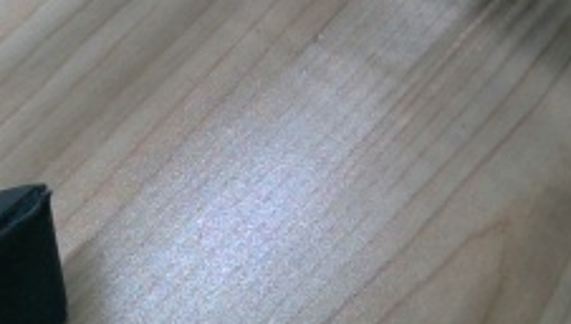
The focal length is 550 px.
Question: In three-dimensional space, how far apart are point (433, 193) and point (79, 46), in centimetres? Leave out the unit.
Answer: 7.9

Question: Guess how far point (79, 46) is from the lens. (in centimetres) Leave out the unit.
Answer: 11.9

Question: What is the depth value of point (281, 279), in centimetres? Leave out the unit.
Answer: 9.7

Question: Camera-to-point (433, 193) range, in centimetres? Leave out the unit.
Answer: 10.4

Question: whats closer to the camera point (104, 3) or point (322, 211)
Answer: point (322, 211)

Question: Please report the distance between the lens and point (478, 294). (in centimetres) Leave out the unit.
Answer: 9.5

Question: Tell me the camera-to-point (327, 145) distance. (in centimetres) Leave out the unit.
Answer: 10.9

